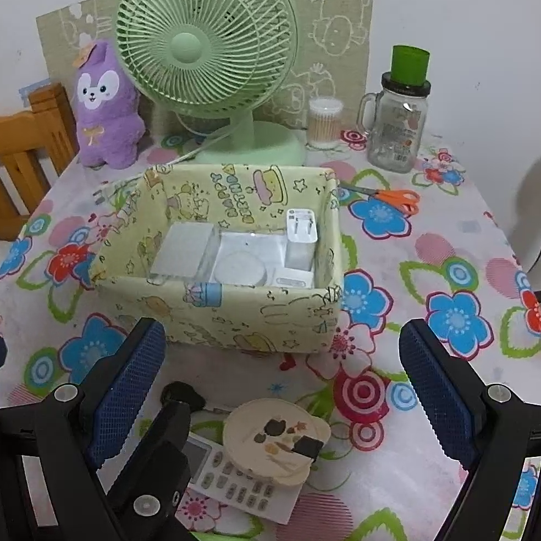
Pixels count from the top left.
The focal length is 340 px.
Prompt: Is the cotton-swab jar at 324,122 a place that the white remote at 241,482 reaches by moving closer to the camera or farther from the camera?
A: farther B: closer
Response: A

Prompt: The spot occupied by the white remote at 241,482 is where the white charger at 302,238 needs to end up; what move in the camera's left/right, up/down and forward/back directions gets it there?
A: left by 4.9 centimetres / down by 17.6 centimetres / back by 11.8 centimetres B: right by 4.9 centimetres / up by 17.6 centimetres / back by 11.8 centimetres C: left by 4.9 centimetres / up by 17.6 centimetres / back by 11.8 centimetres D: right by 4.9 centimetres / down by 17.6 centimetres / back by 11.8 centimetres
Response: A

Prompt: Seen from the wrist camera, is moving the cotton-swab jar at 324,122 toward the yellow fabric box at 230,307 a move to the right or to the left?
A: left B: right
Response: A

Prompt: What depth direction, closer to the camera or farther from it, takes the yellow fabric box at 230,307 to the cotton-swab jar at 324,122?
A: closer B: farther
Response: B

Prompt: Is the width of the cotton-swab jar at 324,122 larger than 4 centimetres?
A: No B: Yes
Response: B

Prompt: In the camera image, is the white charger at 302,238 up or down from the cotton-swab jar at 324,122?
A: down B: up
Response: A

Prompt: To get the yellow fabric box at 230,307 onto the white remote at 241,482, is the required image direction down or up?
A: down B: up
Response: A

